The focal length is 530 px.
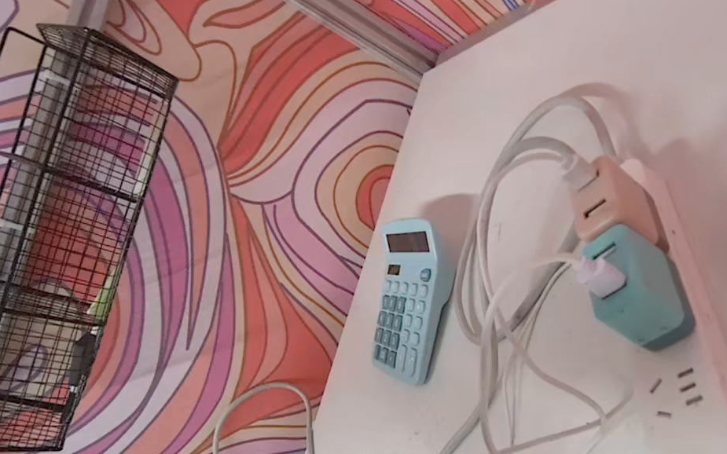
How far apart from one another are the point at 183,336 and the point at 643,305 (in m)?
0.629

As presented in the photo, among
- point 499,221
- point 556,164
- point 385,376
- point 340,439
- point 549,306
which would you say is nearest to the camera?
point 549,306

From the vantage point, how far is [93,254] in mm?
656

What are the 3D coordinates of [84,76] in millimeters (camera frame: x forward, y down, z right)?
(648, -140, -284)

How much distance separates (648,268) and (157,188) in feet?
2.044

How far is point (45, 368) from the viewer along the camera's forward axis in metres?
0.628

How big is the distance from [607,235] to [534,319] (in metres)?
0.150

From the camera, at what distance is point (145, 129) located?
66.1cm

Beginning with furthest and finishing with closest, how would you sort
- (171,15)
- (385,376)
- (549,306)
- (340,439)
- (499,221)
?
(171,15) → (340,439) → (385,376) → (499,221) → (549,306)

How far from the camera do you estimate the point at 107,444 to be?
2.290ft

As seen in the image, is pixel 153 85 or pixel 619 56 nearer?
pixel 619 56

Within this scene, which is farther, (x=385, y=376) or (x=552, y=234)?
(x=385, y=376)

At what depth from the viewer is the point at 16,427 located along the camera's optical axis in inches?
24.26

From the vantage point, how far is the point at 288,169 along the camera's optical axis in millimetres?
761

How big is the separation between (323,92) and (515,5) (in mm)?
286

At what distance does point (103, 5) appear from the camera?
0.675 metres

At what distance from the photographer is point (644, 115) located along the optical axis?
13.23 inches

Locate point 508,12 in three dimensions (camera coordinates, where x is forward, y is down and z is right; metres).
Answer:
(0.614, -0.222, 0.167)

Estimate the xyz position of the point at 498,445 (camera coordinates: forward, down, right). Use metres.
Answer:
(0.351, 0.146, 0.096)

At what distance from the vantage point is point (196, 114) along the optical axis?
728 mm

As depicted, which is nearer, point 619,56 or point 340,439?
point 619,56

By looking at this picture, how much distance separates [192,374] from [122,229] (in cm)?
19.1

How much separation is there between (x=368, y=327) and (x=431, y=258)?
196 millimetres
